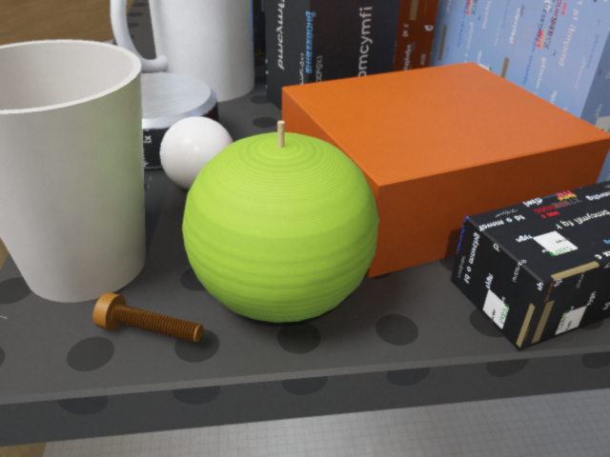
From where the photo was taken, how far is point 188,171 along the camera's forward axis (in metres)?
0.30

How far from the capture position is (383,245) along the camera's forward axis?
0.26m

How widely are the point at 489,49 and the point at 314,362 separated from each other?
0.836ft

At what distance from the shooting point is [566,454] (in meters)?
1.18

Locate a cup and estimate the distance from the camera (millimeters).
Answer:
(71, 167), 205 millimeters

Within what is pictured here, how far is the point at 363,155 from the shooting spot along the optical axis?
0.26 m

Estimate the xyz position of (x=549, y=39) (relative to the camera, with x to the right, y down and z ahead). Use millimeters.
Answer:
(140, -108, 317)

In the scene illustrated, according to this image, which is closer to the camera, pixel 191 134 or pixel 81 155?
pixel 81 155

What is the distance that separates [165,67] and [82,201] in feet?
0.78

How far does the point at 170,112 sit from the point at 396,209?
16.2cm

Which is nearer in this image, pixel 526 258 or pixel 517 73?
pixel 526 258

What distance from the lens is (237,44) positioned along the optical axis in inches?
16.61

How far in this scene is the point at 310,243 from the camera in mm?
198

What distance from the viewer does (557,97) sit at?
31.9 centimetres

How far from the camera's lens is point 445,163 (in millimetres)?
253

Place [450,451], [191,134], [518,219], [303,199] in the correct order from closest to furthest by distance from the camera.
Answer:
[303,199] → [518,219] → [191,134] → [450,451]

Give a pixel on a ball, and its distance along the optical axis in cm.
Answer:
(192, 149), 30.0 cm

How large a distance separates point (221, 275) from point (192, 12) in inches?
10.25

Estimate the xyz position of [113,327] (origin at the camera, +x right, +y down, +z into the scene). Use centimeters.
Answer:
(-8.1, 4.2, 23.5)
